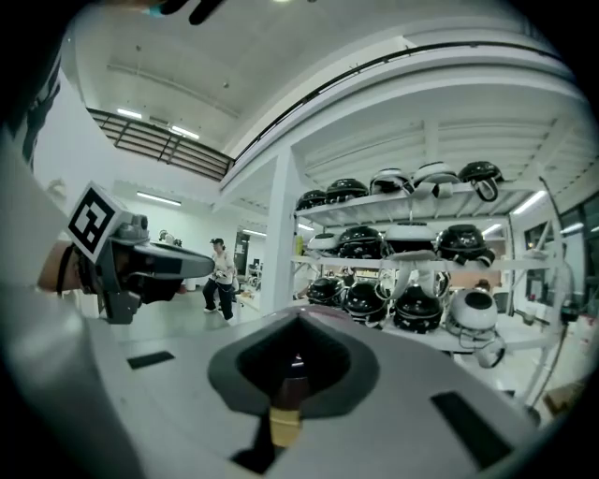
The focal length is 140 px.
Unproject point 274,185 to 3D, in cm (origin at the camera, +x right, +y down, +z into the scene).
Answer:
(-27.7, -59.7, 144.7)

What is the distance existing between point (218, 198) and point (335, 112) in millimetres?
3202

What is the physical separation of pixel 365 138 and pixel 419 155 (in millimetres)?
847

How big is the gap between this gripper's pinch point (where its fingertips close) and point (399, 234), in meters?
0.80

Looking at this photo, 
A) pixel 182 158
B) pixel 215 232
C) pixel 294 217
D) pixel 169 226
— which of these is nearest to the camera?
pixel 294 217

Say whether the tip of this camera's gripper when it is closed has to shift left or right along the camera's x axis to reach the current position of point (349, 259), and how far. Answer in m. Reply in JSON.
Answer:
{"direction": "right", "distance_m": 0.332}

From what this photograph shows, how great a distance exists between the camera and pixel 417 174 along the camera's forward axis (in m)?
0.69

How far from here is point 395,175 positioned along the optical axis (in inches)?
30.09

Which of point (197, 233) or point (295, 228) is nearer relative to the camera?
point (295, 228)

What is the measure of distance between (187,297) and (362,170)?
4489 mm

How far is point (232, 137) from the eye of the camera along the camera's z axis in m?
4.26

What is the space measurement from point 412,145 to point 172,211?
5.37m

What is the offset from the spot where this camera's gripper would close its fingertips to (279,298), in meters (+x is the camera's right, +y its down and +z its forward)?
(-0.184, 0.473, 1.115)

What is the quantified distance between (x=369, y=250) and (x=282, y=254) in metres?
0.73

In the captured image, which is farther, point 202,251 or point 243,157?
point 202,251

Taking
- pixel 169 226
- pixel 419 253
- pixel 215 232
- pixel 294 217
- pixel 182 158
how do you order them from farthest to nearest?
pixel 215 232
pixel 169 226
pixel 182 158
pixel 294 217
pixel 419 253

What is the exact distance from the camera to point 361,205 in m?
0.94

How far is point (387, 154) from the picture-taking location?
5.186 feet

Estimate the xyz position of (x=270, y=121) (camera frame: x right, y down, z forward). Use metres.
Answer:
(-0.865, -3.420, 3.260)

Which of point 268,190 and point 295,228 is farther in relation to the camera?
point 268,190

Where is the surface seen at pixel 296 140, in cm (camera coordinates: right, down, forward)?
(-4.6, -109.3, 134.7)

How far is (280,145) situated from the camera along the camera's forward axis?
1.54m

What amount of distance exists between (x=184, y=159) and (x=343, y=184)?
3.69 metres

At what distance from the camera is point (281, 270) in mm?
1241

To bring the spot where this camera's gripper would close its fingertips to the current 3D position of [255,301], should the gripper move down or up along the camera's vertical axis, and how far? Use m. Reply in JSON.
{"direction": "down", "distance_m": 0.817}

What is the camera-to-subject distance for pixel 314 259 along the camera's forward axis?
1.09 m

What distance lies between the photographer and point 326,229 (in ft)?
5.70
